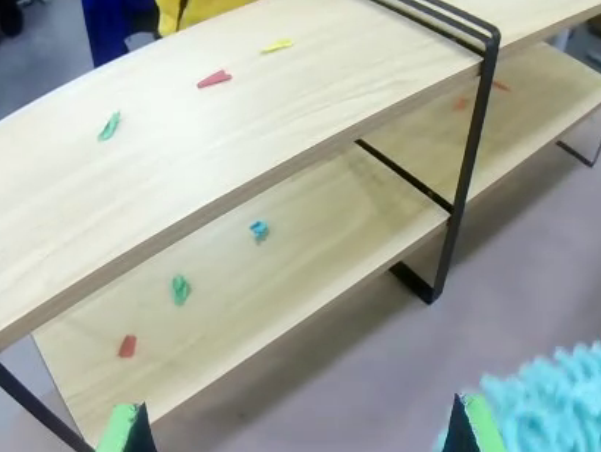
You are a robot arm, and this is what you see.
Q1. Let me know the depth of the spot at column 175, row 201.
A1. 0.297 meters

Q2. Quick one: the spot at column 0, row 383 nearer the lens than the spot at column 543, row 275? Write 1 for yes and 0 for no.
A2. 1

Q3. The spot at column 471, row 138 or the spot at column 22, row 57: which one is nearer the camera?
A3. the spot at column 471, row 138

Q4. What is the depth value of the spot at column 578, row 451?
A4. 0.266 meters

